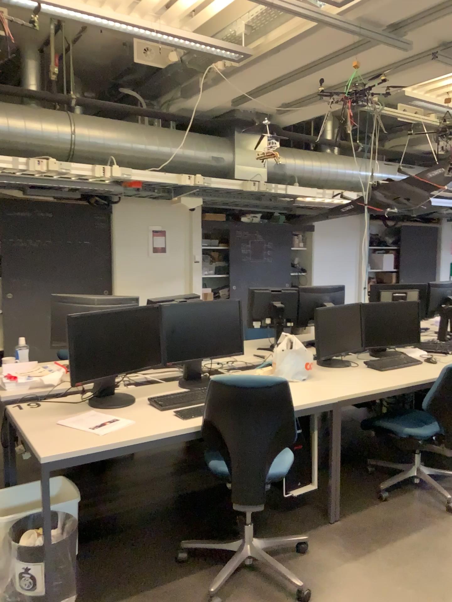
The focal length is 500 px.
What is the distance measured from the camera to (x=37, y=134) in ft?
12.7

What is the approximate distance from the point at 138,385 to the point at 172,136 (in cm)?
244

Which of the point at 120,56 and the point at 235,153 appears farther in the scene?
the point at 235,153

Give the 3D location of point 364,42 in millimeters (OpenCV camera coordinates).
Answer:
(840, -1566, 3059)

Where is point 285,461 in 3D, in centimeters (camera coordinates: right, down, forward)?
(28, 79, 244)

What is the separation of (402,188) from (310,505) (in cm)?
284

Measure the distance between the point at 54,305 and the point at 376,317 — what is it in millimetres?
2370

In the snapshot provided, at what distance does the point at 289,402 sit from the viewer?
2246mm

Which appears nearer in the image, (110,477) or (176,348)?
(176,348)

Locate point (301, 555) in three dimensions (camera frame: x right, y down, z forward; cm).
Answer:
(37, 128, 252)

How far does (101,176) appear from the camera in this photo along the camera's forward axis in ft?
14.1

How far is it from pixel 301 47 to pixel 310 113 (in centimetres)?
145

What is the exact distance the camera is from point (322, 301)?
14.3 feet

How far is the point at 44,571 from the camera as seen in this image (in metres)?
2.12

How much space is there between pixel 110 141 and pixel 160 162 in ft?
1.56

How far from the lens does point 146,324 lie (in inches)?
110

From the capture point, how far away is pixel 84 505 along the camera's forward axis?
2988 mm

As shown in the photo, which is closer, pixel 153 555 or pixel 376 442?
pixel 153 555

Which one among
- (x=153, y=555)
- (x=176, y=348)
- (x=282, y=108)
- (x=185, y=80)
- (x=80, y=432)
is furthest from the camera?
(x=282, y=108)

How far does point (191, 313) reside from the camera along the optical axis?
119 inches

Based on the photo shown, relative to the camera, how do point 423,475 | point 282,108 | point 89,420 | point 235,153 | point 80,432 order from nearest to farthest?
1. point 80,432
2. point 89,420
3. point 423,475
4. point 282,108
5. point 235,153

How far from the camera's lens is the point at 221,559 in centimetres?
248

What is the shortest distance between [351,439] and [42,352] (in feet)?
8.17
